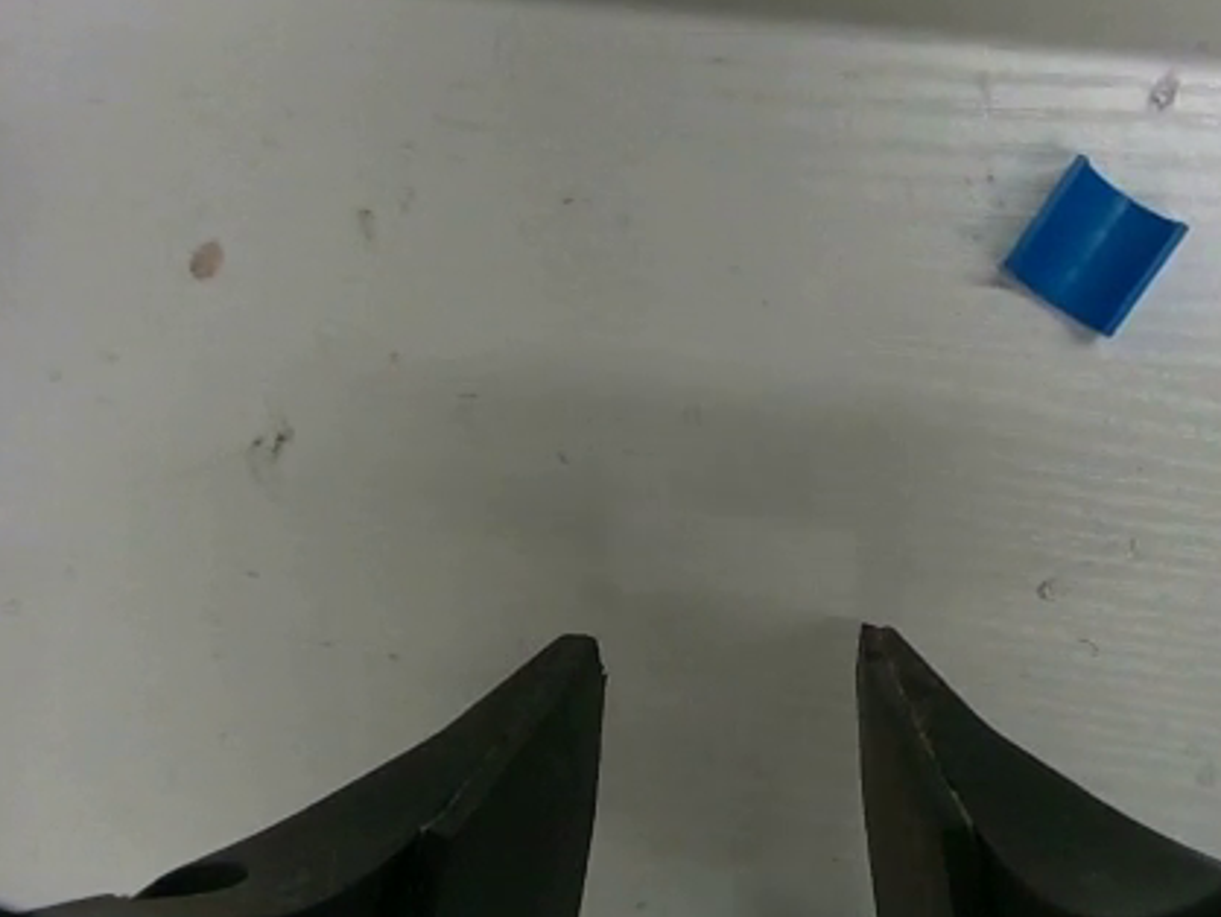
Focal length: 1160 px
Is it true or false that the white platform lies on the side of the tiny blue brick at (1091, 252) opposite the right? true
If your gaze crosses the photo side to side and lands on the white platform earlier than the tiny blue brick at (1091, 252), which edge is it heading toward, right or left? right
